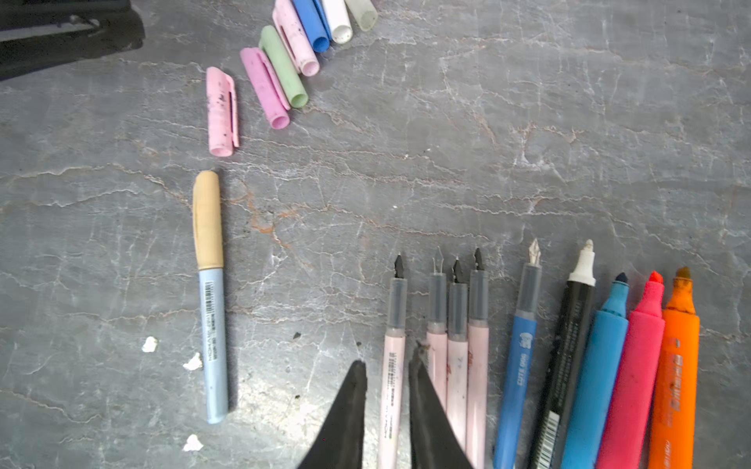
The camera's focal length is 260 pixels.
Query: Give the true size of the pale pink pen near <220, 83> along its longest axis. Measure in m.
Result: 0.060 m
Query: Can you tell how far the yellow cap near <207, 212> is from the camera? Measure in m.
Result: 0.167 m
Query: which one closer to camera, the pale pink pen near <220, 83> or the light-blue pen near <611, 324>?
Result: the light-blue pen
